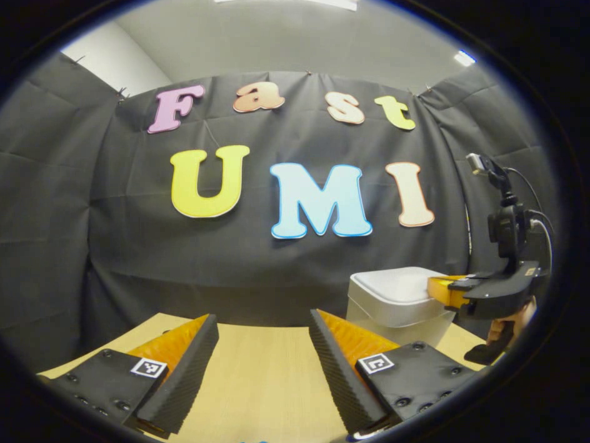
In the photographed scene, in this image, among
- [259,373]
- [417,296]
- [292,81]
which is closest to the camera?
[417,296]

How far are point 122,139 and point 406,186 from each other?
1.424 meters

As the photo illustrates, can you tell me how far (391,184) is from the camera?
0.784 meters

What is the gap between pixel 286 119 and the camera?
2.772ft

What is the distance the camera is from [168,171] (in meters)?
0.728

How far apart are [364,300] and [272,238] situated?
0.447 metres

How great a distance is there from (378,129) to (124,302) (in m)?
1.569

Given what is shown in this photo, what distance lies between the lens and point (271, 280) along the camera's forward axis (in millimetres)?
705

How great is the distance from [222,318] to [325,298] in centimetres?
42.7

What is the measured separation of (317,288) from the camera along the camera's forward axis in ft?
2.301

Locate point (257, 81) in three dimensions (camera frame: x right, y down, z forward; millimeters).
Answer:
(-165, -907, 862)

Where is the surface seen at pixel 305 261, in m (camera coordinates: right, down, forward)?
(0.040, 0.162, 0.710)

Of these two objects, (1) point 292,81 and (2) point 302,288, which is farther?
(1) point 292,81

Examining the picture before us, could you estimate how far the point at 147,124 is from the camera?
2.361 ft

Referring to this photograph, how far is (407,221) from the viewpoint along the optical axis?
29.85 inches

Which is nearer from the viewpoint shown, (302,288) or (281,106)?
(302,288)

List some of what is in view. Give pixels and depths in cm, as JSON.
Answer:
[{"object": "desk", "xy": [260, 378], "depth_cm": 37.6}, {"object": "bin", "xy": [397, 303], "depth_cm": 27.7}]

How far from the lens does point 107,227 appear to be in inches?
25.15
